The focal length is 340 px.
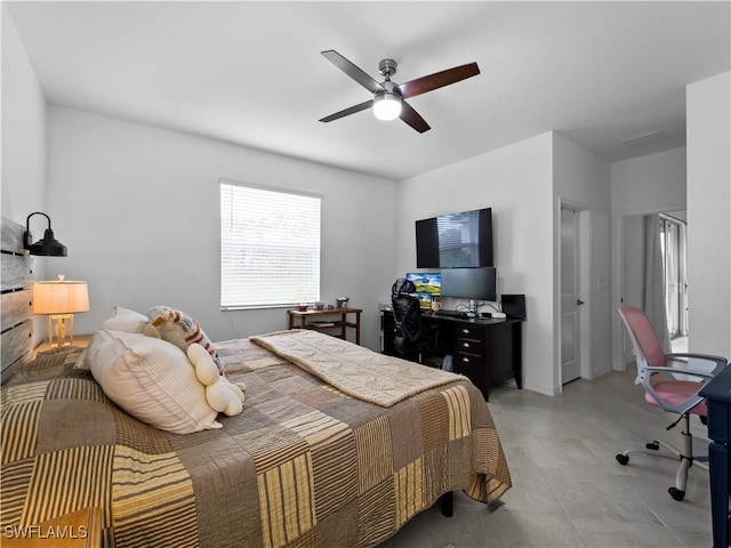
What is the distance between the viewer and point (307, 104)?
294cm

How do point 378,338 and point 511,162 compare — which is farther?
point 378,338

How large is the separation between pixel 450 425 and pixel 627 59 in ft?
9.01

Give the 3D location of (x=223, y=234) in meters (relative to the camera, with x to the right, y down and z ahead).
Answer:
(-1.62, -0.45, 3.84)

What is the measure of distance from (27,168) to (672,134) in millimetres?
5754

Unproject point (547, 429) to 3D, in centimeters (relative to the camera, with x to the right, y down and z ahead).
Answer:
(150, 129, 278)

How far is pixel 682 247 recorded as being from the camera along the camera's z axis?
6.43 meters

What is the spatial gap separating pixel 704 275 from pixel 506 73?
2207 millimetres

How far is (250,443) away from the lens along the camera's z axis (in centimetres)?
114

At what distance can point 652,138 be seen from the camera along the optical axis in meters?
3.68

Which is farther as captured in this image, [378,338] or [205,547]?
[378,338]

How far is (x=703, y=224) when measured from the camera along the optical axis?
2.64 metres

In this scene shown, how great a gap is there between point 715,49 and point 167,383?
374 cm

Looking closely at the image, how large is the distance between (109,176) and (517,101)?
3.79m

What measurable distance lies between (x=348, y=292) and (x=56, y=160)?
11.0 feet

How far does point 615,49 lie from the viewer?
7.37 feet

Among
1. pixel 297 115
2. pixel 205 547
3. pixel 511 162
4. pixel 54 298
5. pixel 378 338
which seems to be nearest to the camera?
pixel 205 547

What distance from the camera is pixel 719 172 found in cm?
257

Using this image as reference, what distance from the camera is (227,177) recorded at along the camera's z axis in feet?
12.6

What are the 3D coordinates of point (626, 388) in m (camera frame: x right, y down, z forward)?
(2.92, 1.28, 3.76)

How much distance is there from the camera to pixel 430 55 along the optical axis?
2279 mm

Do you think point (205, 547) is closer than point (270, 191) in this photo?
Yes

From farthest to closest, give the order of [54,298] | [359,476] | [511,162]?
[511,162]
[54,298]
[359,476]
